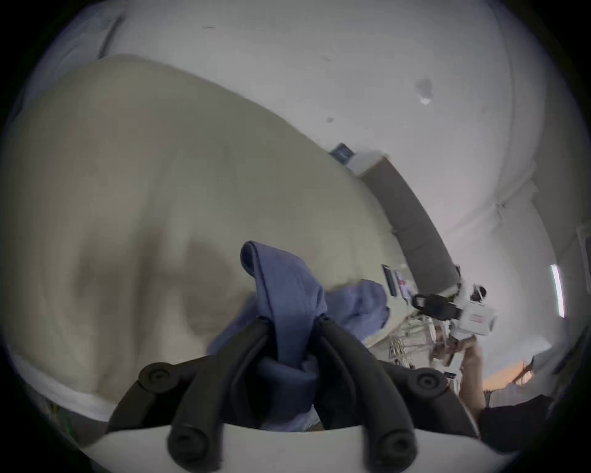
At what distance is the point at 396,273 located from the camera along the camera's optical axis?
83.1cm

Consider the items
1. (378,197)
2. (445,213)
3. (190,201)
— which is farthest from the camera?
(445,213)

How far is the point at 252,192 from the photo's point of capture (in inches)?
15.27

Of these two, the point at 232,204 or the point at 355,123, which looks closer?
the point at 232,204

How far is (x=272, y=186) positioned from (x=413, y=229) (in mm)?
999

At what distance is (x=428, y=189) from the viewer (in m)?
1.920

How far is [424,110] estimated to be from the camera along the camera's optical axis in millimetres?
937

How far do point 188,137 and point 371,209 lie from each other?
3.528ft

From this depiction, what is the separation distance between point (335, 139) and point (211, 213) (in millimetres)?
1207

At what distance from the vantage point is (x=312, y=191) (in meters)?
0.618

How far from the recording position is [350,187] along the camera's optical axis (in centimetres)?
109.1

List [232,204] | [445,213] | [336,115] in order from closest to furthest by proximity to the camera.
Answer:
[232,204] < [336,115] < [445,213]

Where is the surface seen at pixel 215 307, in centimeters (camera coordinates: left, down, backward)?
(11.0, 9.6, -21.1)

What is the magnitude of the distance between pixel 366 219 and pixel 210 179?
841 mm

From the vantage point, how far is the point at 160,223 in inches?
8.17

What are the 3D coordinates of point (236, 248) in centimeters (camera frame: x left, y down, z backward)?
(10.0, 2.0, -28.5)

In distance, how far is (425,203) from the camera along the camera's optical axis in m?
2.185

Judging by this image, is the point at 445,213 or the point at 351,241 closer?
the point at 351,241

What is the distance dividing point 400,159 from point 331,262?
158.2 centimetres

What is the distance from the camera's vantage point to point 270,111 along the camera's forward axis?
89.6 cm

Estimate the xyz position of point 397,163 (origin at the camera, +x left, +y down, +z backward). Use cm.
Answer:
(-102.2, -73.9, -147.2)

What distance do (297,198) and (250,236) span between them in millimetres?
243

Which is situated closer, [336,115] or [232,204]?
[232,204]
